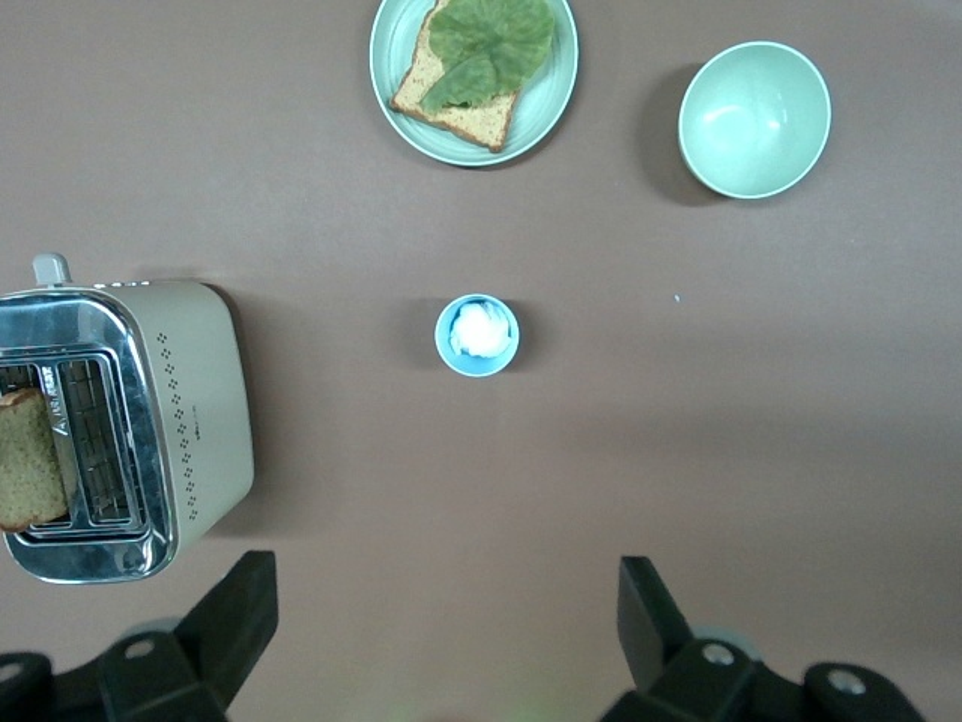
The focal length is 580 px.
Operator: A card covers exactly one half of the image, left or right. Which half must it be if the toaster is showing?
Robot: right
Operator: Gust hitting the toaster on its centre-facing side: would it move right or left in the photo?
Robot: left
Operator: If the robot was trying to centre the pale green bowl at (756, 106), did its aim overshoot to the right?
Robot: no
